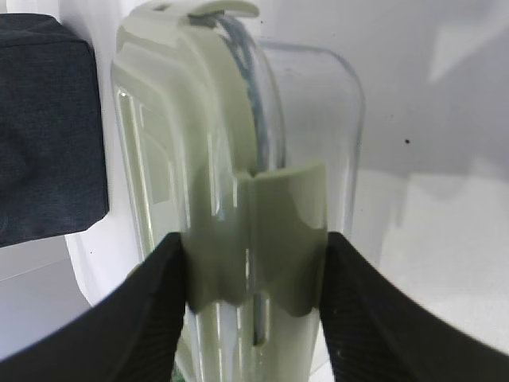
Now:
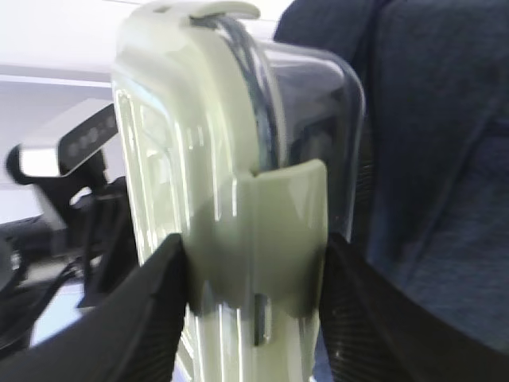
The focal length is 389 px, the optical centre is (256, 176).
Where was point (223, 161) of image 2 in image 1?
moved
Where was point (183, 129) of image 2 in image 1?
moved
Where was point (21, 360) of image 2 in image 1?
on the gripper
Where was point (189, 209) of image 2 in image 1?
moved
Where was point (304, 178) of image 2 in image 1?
moved
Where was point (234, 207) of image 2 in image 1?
moved
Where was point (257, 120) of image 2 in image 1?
moved
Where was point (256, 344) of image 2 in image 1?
moved
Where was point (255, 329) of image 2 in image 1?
moved
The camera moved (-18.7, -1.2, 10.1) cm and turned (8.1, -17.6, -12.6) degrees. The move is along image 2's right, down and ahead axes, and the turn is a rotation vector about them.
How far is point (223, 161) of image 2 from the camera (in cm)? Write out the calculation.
Match in image 1: it moved, so can't triangulate
Estimated depth ≈ 8.9 cm
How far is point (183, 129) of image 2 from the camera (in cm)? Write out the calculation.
Match in image 1: it moved, so can't triangulate
Estimated depth ≈ 9.4 cm
